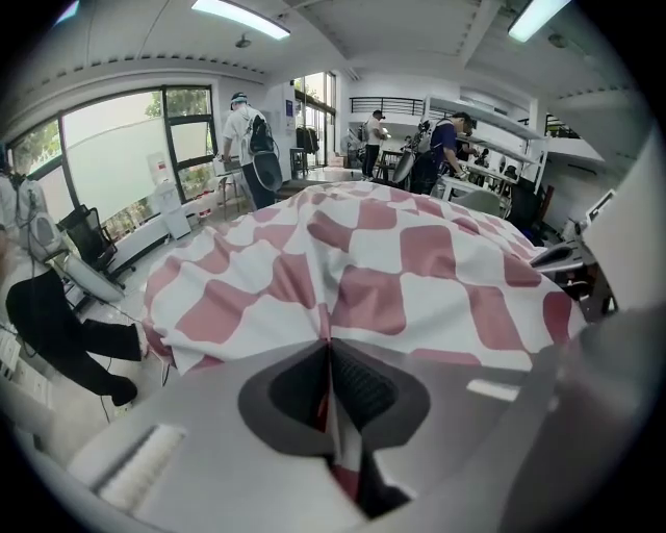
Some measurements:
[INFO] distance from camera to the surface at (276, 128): 2948 millimeters.
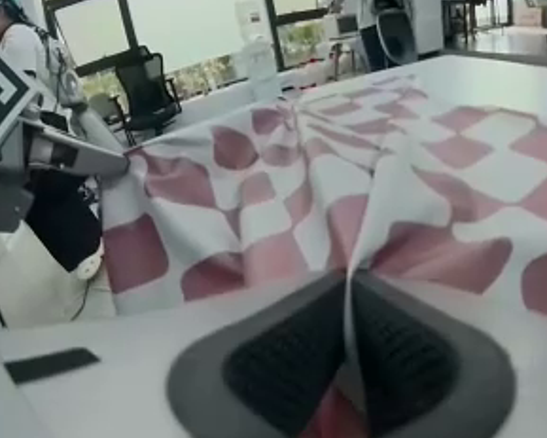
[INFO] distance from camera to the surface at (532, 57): 1959 millimeters.
